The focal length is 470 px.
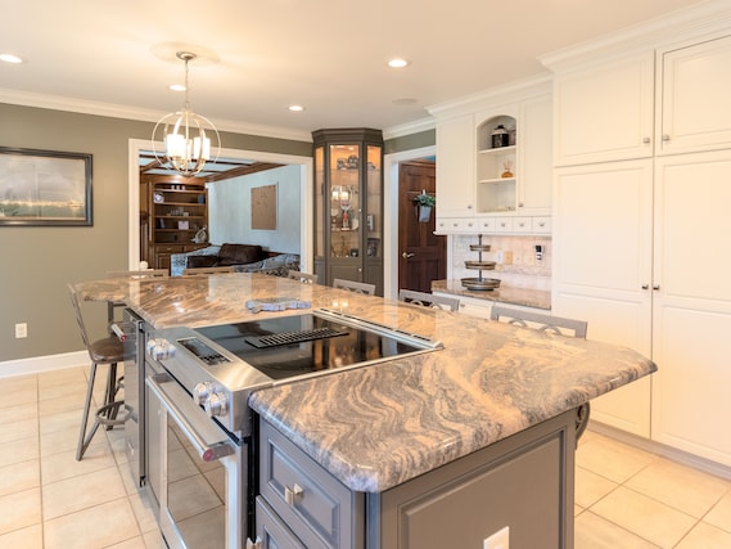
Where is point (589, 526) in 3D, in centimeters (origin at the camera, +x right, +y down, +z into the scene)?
(99, 112, 209)

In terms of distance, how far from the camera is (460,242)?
461 centimetres

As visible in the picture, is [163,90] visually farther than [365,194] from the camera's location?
No

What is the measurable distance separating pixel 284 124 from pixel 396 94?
1595mm

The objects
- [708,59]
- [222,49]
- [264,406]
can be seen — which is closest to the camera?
[264,406]

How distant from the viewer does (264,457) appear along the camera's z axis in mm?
1116

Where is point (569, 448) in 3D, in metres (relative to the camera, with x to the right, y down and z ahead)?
(0.57, 0.48, 1.31)

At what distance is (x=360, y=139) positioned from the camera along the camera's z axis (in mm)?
5375

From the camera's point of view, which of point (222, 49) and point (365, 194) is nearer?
point (222, 49)

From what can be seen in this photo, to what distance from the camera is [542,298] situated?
354cm

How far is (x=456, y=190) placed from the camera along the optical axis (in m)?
4.23

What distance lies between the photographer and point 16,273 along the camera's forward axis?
410 centimetres

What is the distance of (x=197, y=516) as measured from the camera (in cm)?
146

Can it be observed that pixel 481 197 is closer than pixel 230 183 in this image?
Yes

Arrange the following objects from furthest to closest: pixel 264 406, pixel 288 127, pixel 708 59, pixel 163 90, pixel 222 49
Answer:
pixel 288 127 > pixel 163 90 > pixel 222 49 > pixel 708 59 > pixel 264 406

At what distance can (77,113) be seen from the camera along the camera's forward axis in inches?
168

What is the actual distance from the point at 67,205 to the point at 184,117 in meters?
1.97

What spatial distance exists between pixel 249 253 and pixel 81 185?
369cm

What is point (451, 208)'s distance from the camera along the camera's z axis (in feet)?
14.1

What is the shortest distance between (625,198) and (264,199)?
6354mm

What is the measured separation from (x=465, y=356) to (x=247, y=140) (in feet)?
14.5

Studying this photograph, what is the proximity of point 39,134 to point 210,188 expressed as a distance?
6.81 metres

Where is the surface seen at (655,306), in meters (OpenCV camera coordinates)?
(1.66, 0.18, 2.69)
